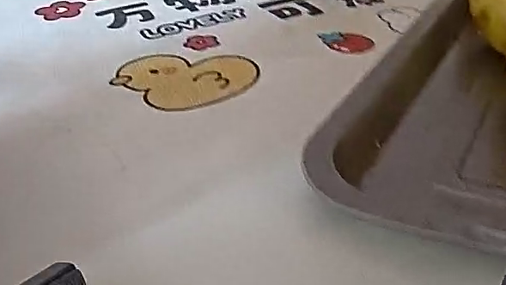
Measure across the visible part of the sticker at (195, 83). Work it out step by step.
Physical span ~ 7.2 cm
Opposite edges: (109, 83), (255, 83)
Span in pixels = 255 - 109 = 146 px
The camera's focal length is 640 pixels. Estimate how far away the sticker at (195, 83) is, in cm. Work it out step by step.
Depth = focal length * physical span / span in pixels = 640 * 7.2 / 146 = 31.6 cm
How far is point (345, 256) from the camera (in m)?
0.209
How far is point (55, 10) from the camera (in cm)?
38.1
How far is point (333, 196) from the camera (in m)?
0.214
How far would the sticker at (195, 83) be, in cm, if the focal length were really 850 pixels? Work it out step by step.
Depth = focal length * physical span / span in pixels = 850 * 7.2 / 146 = 41.9 cm
